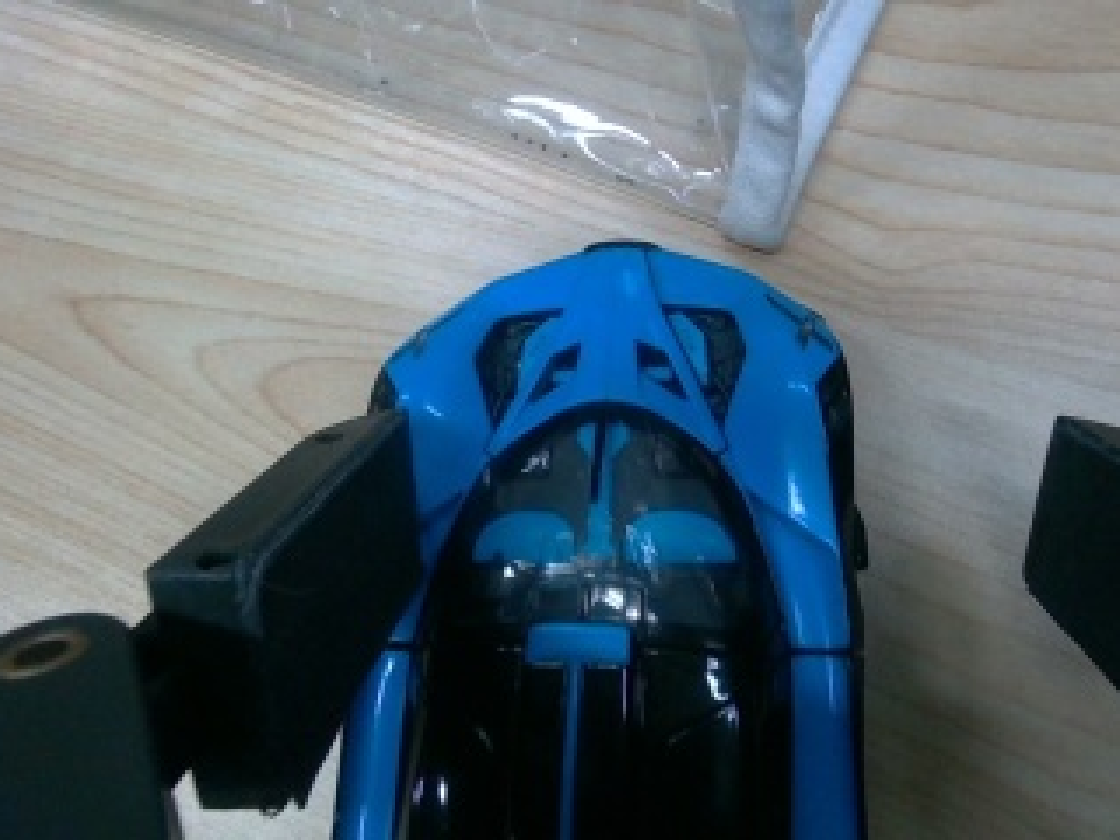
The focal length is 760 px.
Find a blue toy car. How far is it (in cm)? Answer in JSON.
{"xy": [614, 691], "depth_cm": 7.4}
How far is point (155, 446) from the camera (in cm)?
13.5
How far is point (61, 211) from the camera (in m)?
0.155
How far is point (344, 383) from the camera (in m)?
0.135
